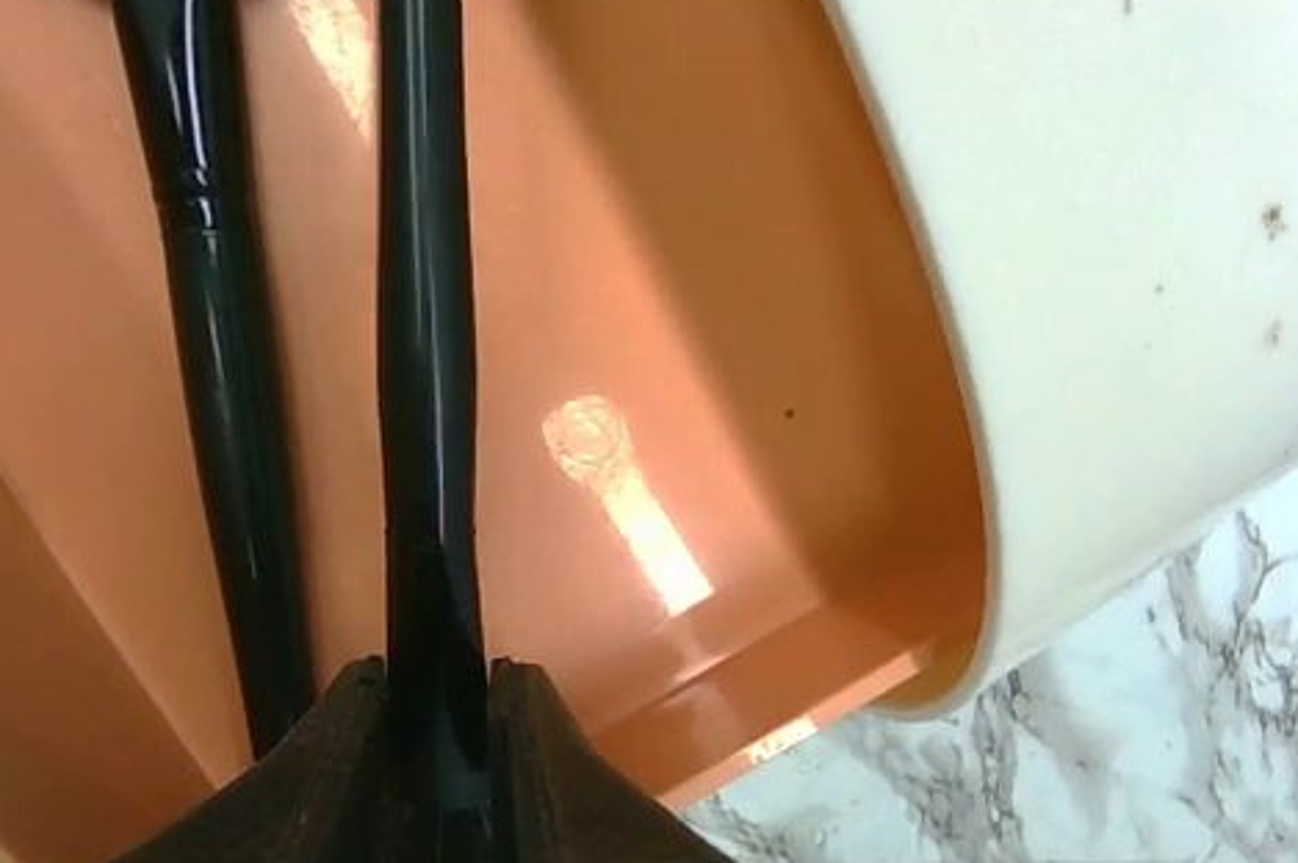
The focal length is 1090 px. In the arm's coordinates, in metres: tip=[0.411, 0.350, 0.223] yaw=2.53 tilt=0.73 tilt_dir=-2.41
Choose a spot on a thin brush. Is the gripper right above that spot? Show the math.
Thin brush: pixel (427, 739)
Spot straight below the gripper: (453, 683)
Offset right in the picture ≈ -0.005 m
Offset up in the picture ≈ -0.003 m
Picture right, in the arm's axes = (cos(yaw), sin(yaw)) = (cos(2.53), sin(2.53)) = (-0.819, 0.574)
Picture up, in the arm's axes = (-sin(yaw), cos(yaw)) = (-0.574, -0.819)
Move = offset right * picture right + offset up * picture up = -0.005 * (-0.819, 0.574) + (-0.003) * (-0.574, -0.819) = (0.006, 0.000) m
Target = tip + move = (0.411, 0.350) + (0.006, 0.000) = (0.417, 0.350) m
Distance to move = sqrt(0.006^2 + 0.000^2) = 0.006 m
Lined up (within 0.02 m)? 0.006 < 0.02, so yes
